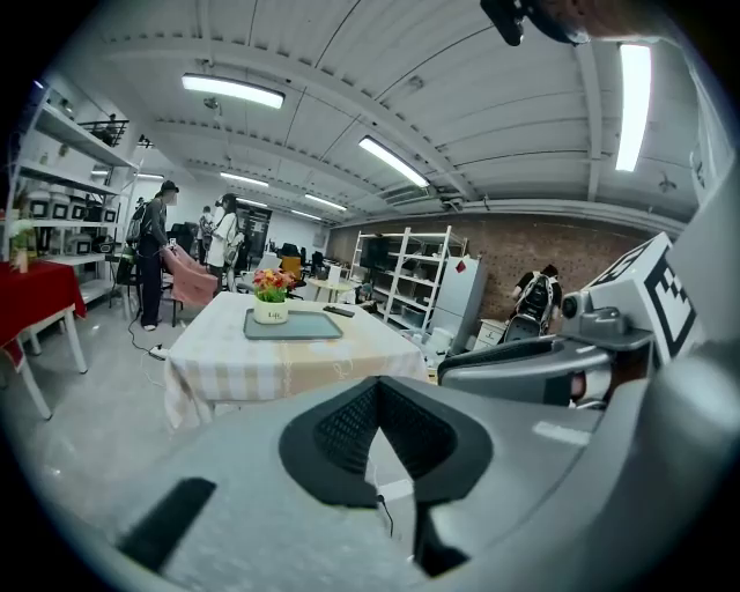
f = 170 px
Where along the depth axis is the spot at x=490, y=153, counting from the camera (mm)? I'd say 1680 mm.
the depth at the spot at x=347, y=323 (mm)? Estimated at 807 mm.
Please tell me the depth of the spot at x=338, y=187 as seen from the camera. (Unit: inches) 166.4 in from the camera.
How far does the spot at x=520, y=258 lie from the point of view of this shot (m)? About 2.254 m.
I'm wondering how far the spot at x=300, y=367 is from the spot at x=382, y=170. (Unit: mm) It comes to 3663 mm.
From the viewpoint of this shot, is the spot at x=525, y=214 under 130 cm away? Nope.
